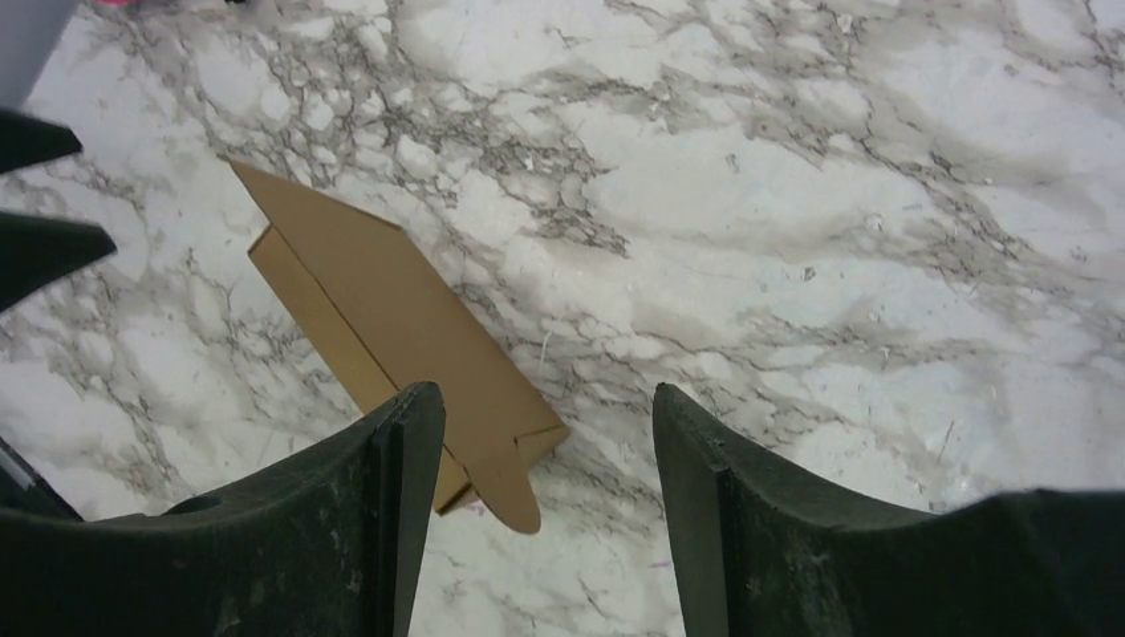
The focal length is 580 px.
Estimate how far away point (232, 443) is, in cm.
41.0
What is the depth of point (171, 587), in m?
0.050
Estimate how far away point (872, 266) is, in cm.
31.6
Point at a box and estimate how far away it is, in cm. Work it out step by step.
Pixel: (396, 335)
Opposite edges: (268, 174), (539, 516)
Size in the image = sqrt((539 - 268)^2 + (516 - 174)^2) = 436 px
Real size ≈ 21.0 cm
Distance from the camera = focal length * real size / size in the image = 580 * 21.0 / 436 = 27.9 cm
